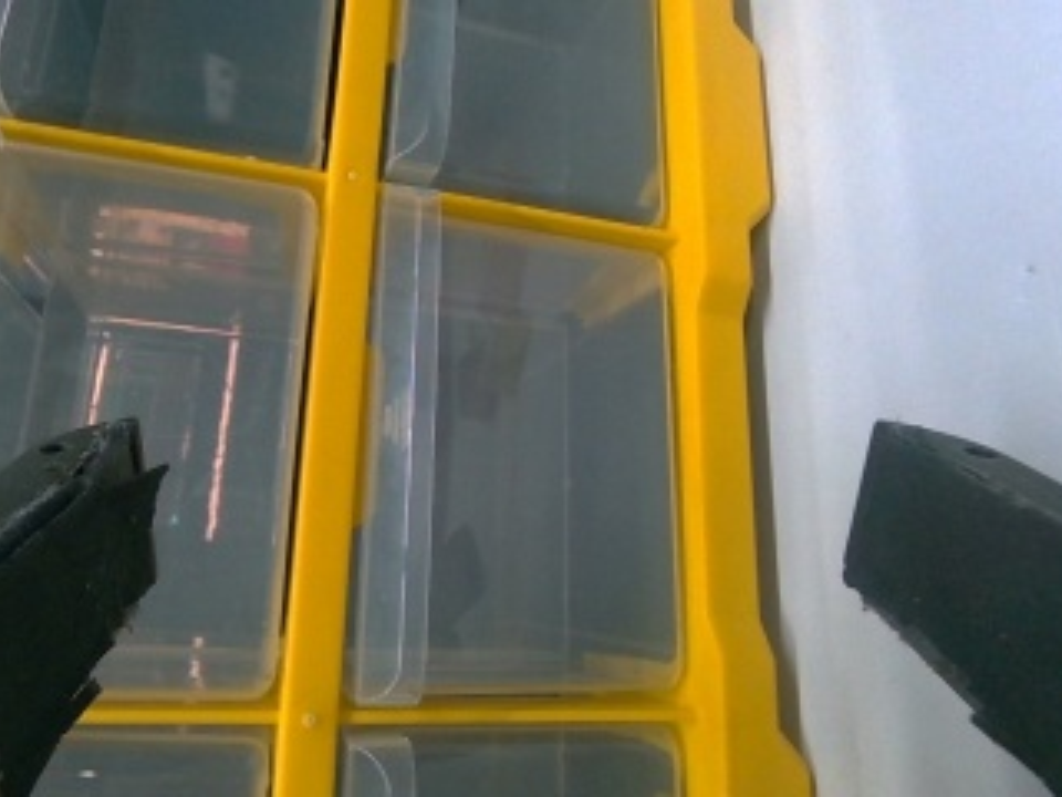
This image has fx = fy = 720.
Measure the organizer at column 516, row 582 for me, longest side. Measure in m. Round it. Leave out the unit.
0.11

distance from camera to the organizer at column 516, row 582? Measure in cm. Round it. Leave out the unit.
17

